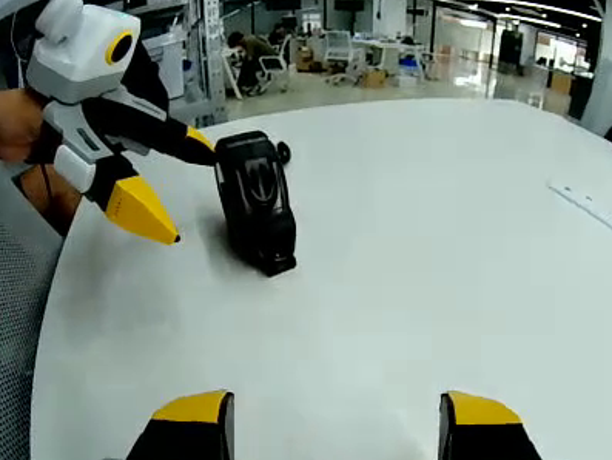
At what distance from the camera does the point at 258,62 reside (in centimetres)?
339.3

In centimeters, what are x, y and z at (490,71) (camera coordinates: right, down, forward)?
(299.0, -265.8, 431.5)

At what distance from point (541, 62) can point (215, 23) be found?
227.69 inches

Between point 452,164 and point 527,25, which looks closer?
point 452,164

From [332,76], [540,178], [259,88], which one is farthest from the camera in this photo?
[332,76]

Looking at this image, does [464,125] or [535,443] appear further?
[464,125]

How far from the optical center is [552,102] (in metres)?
3.822

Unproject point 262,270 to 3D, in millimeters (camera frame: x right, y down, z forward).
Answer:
(-32, 30, 235)

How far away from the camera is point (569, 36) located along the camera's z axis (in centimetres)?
338.4

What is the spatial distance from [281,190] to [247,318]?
0.290 feet

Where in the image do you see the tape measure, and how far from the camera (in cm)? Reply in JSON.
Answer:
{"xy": [258, 201], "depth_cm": 21.9}

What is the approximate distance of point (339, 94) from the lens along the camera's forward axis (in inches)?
139.18

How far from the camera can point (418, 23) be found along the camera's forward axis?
182.07 inches

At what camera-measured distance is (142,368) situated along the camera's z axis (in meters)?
0.166

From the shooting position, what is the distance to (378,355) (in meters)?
0.172

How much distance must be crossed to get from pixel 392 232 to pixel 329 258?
0.064 m

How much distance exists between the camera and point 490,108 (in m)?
0.695

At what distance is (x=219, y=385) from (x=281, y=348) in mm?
42
